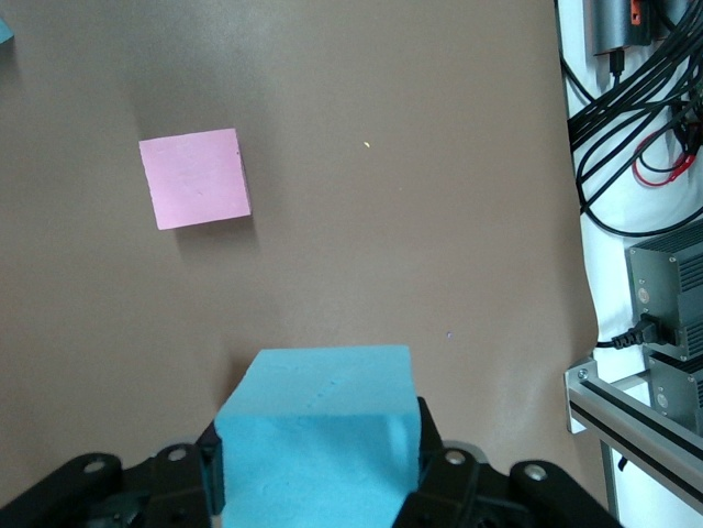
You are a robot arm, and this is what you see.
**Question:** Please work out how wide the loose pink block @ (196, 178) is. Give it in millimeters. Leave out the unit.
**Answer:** 62

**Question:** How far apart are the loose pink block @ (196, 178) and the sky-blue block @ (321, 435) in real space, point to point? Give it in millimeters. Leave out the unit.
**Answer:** 220

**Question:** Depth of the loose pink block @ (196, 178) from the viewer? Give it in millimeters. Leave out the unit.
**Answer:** 285

